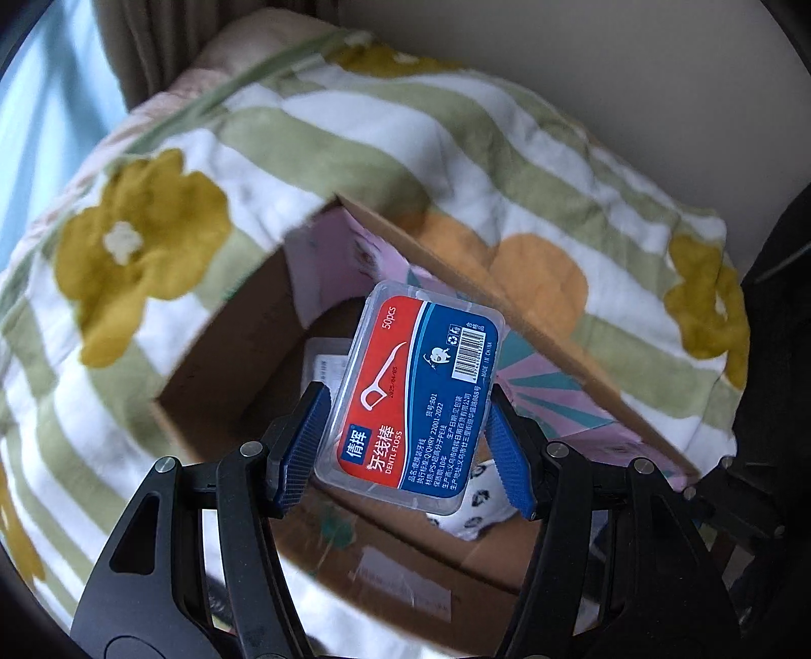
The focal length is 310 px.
<question>how far apart the flowered blanket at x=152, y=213 and the dental floss case at x=413, y=391
In inches, please. A rough figure will do.</question>
<answer>About 13 inches apart.</answer>
<question>To grasp the dental floss case, what opening width is needed in inches? A rough figure will do.</question>
<answer>Somewhere near 2 inches.</answer>
<question>Tell me which of the dental floss case and the flowered blanket is more distant from the lens.</question>
<answer>The more distant is the flowered blanket.</answer>
